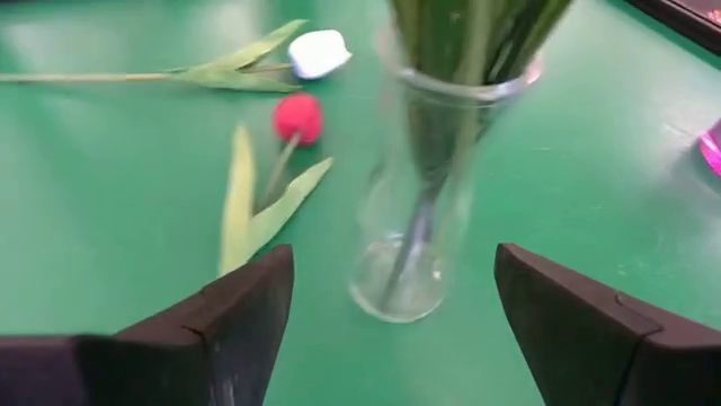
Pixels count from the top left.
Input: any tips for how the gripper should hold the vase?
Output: grip it gently around the sides and keep it upright, since it looks like clear glass and could break or tip.
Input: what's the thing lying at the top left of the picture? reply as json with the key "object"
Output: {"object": "white flower with a long stem and green leaves"}
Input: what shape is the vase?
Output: a tall round cylinder
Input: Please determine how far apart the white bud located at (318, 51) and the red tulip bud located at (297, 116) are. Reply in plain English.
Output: approx 8 cm
